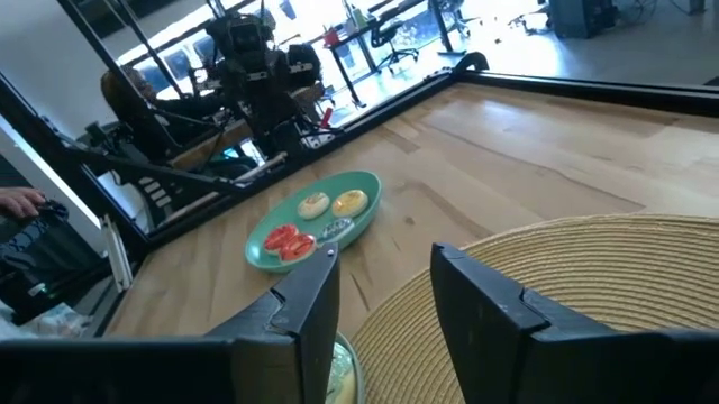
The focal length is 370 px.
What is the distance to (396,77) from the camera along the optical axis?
3706 millimetres

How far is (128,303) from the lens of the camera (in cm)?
56.7

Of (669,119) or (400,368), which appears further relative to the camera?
(669,119)

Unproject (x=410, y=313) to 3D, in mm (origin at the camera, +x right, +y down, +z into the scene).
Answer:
(43, 90, 297)

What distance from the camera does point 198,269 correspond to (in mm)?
560

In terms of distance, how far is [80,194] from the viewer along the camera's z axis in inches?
25.78

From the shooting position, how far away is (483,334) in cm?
7.4

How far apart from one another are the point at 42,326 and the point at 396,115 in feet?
2.56

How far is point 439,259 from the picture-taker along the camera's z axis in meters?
0.10

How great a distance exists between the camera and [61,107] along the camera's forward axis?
3.37 meters

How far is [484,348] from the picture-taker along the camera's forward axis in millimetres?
73

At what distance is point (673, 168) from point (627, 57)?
9.241ft

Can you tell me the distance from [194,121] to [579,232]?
1.79 meters

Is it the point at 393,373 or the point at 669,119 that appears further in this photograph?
the point at 669,119

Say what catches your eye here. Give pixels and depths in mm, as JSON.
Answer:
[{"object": "round woven mat", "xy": [539, 279], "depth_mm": 269}]

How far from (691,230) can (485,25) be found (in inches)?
162.78

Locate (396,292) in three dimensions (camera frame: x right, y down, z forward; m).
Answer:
(0.034, 0.079, 0.324)

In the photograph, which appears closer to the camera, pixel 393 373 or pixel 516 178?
pixel 393 373
